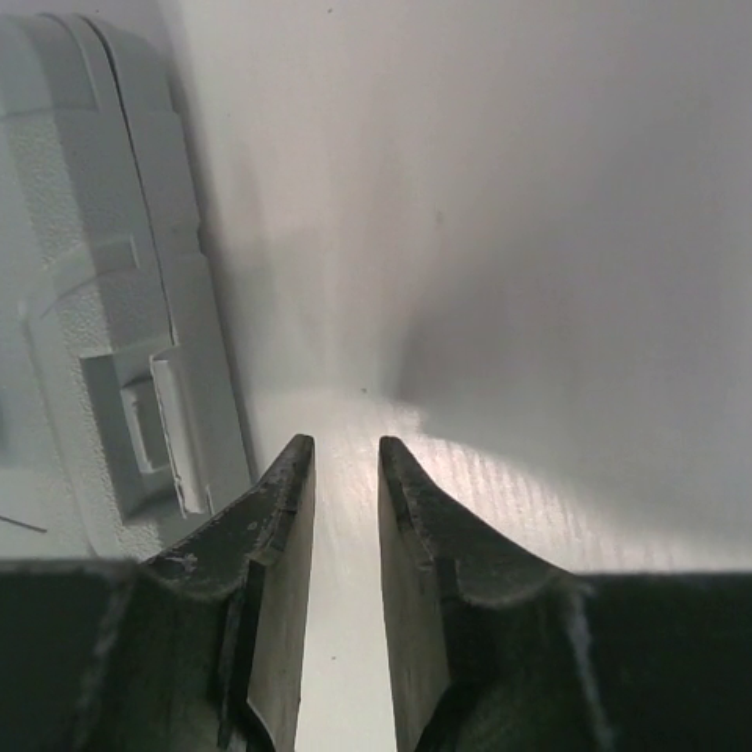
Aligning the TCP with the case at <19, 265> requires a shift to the left.
